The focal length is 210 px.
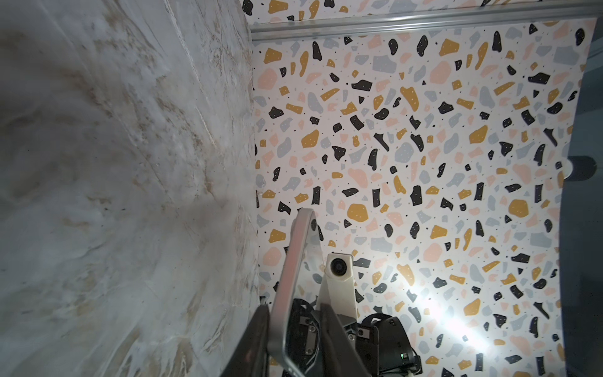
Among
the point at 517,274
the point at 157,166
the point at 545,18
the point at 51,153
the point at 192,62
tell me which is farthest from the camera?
the point at 517,274

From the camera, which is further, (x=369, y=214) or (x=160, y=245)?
(x=369, y=214)

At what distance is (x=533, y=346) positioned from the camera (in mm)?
657

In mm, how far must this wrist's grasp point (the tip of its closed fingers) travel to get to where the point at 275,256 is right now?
580

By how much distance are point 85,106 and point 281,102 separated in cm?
53.5

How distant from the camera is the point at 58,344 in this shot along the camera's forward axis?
0.12 meters

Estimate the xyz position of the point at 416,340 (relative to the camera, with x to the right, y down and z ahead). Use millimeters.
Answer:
(376, 418, 670)

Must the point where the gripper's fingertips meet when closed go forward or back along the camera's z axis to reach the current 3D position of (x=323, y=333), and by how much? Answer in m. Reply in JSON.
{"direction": "back", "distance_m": 0.018}

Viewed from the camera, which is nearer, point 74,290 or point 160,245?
point 74,290

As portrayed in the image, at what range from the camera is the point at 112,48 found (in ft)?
0.51

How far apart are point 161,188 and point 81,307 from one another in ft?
0.34

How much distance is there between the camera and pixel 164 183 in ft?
0.69

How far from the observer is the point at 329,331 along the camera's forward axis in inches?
2.99

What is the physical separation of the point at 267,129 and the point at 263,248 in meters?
0.34

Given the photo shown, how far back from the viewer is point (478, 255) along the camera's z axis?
655mm

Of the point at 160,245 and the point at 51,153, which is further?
the point at 160,245

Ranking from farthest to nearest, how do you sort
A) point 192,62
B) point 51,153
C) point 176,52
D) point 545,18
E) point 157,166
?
point 545,18 > point 192,62 > point 176,52 > point 157,166 > point 51,153

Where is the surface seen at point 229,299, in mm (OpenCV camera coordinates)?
(-118, 164, 369)

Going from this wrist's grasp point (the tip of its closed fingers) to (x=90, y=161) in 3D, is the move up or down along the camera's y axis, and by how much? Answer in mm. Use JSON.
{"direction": "up", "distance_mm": 74}

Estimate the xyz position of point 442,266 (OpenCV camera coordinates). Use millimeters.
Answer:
(449, 199, 658)

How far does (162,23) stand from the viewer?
211 millimetres

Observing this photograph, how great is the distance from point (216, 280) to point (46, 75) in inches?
10.71

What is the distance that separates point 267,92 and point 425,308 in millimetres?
786

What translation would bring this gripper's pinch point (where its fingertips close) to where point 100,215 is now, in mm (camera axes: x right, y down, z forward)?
(-134, -40, 51)

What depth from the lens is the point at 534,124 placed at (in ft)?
2.02

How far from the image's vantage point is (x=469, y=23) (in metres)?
0.57

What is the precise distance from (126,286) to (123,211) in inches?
2.12
